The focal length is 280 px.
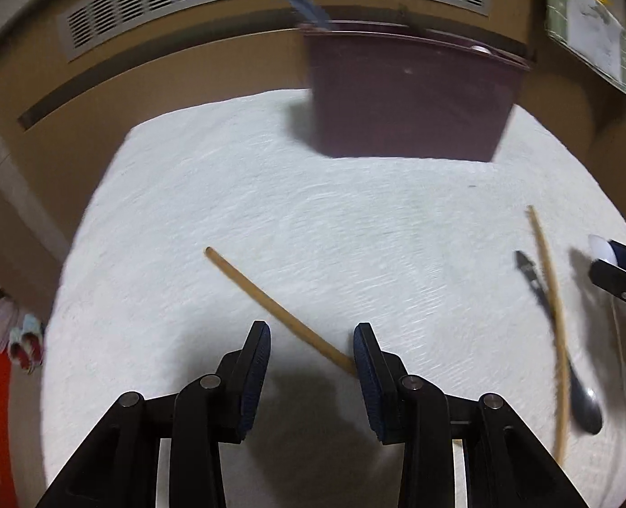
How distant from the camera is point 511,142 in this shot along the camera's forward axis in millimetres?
243

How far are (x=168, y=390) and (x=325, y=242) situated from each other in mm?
120

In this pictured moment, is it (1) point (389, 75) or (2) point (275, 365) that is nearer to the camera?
(2) point (275, 365)

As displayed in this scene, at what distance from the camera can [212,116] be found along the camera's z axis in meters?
0.281

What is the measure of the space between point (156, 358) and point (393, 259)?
14.2cm

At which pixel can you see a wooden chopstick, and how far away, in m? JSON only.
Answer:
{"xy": [274, 309], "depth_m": 0.139}

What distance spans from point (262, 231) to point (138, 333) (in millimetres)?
98

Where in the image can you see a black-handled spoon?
[582, 403]

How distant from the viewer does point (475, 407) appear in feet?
0.222

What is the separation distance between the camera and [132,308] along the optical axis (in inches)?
5.50

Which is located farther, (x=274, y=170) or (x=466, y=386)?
(x=274, y=170)

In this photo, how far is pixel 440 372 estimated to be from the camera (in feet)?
0.376

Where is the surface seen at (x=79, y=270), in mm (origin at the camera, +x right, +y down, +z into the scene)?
(-178, 12, 157)

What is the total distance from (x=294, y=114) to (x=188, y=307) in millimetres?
226

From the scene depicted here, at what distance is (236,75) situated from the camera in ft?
0.957

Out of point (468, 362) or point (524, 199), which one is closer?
point (468, 362)

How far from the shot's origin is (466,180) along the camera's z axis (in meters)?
0.199

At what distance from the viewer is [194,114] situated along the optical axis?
0.956 feet

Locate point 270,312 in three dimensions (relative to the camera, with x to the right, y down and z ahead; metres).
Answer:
(-0.021, 0.030, 0.138)
